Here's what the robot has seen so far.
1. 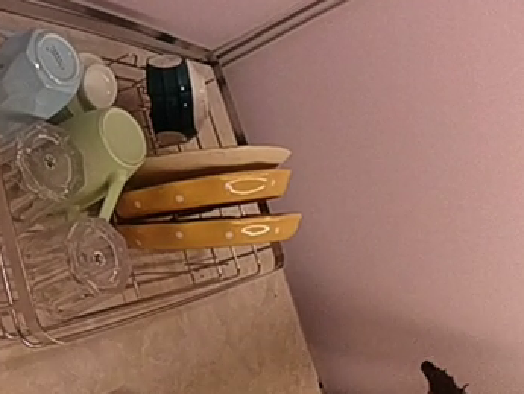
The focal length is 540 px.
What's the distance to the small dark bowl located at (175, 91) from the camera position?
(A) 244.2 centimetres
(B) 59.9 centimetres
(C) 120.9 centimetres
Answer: B
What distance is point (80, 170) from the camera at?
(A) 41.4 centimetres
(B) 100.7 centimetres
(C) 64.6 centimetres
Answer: A
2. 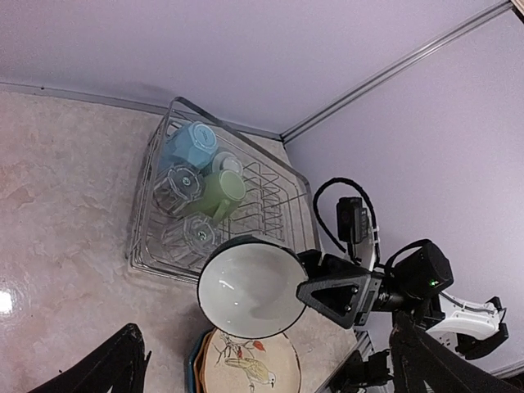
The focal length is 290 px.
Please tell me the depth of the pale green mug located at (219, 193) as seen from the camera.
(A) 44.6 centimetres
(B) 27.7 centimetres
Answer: A
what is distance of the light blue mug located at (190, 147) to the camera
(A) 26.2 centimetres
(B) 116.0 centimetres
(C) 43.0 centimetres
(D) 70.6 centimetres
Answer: C
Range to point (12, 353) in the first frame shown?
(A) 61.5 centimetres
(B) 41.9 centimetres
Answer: B
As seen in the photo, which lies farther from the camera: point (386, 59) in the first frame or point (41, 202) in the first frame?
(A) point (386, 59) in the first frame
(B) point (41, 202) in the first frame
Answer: A
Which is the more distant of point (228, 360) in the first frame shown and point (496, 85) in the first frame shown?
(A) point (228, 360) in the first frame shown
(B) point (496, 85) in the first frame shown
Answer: B
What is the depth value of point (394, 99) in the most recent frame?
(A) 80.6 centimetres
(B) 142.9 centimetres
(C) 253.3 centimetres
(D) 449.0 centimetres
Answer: A
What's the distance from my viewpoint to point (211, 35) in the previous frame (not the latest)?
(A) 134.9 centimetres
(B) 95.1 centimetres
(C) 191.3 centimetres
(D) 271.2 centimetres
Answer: B
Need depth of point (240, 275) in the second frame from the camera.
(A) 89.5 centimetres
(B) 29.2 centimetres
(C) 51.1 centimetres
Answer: B
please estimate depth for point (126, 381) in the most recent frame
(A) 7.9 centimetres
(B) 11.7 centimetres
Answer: A
